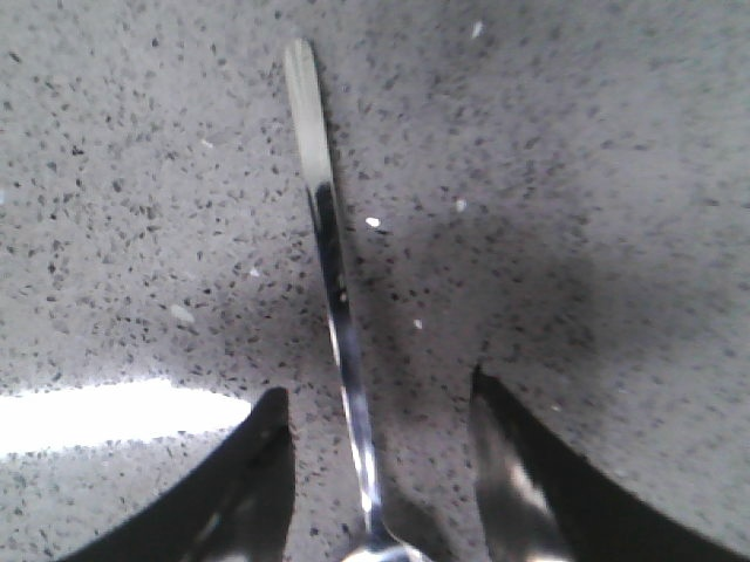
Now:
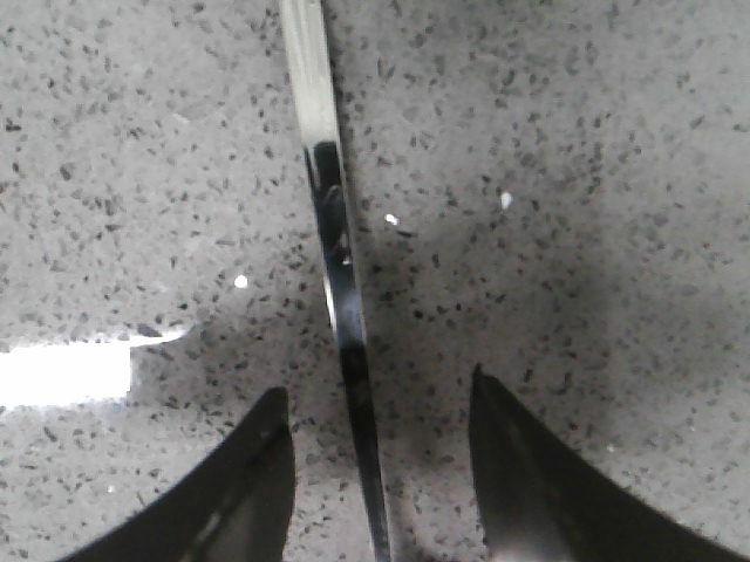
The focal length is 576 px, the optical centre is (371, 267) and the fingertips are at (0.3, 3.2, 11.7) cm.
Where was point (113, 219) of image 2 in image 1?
[152, 222]
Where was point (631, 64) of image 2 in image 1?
[551, 101]
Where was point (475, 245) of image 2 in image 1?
[438, 240]
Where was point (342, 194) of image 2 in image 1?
[333, 205]
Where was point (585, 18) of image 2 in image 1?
[514, 67]
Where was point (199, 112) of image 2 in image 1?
[221, 140]
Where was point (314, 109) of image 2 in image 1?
[311, 146]
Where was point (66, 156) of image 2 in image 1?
[117, 173]
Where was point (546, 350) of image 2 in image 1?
[499, 325]
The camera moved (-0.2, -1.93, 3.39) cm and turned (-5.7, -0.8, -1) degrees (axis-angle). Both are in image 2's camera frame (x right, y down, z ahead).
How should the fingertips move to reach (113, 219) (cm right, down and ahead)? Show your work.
Match in image 1: (152, 222)
Lens distortion: small
Corrected for the turn = (152, 222) rotated by (5.7, 0.8, 1) degrees = (160, 160)
Disparity in y = 160 − 219 = -59 px
Pixels from centre = 160 − 267 = -107 px
Depth = (focal length × move down − pixels from centre × move ahead) ÷ disparity = (576 × (-1.93) − (-107) × 3.39) ÷ (-59) = (-1111.68 − (-362.73)) ÷ (-59) = -748.95 ÷ (-59) = 12.7 cm
Right of the camera = (x − centre x) × depth ÷ focal length = (113 − 371) × 12.7 ÷ 576 = -5.7 cm
Down from the camera = (y − centre y) × depth ÷ focal length = (219 − 267) × 12.7 ÷ 576 = -1.1 cm
Offset = (right, down, depth) − fingertips = (-5.7, -1.1, 12.7) − (0.3, 3.2, 11.7) = (-6.0, -4.3, 1.0) cm
Between the fingers? no
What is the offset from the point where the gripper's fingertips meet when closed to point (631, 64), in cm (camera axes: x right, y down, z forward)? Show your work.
Match in image 1: (551, 101)
Lens distortion: small
Corrected for the turn = (551, 101) rotated by (5.7, 0.8, 1) degrees = (570, 39)
Disparity in x = 570 − 631 = -61 px
Pixels from centre = 570 − 371 = 199 px
Depth = (focal length × move right − pixels from centre × move ahead) ÷ disparity = (576 × (-0.2) − 199 × 3.39) ÷ (-61) = (-115.2 − 674.61) ÷ (-61) = -789.81 ÷ (-61) = 12.9 cm
Right of the camera = (x − centre x) × depth ÷ focal length = (631 − 371) × 12.9 ÷ 576 = 5.8 cm
Down from the camera = (y − centre y) × depth ÷ focal length = (64 − 267) × 12.9 ÷ 576 = -4.5 cm
Offset = (right, down, depth) − fingertips = (5.8, -4.5, 12.9) − (0.3, 3.2, 11.7) = (5.5, -7.7, 1.2) cm
Between the fingers? no
